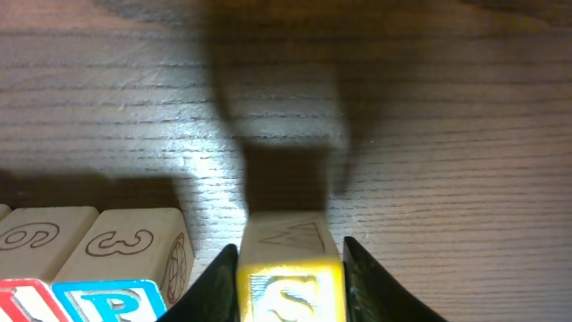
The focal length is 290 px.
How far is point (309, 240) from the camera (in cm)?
9.2
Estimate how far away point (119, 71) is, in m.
0.080
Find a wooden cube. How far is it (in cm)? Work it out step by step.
Position in the image: (290, 266)
Opposite edges: (239, 266), (342, 266)
Size in the image = 342 - 239 = 103 px
Physical size: about 3.0 cm
Depth = focal length * physical size / size in the image = 290 * 3.0 / 103 = 8.4 cm
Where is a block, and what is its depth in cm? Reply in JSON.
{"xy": [123, 275], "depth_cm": 8.2}
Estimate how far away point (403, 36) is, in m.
0.078
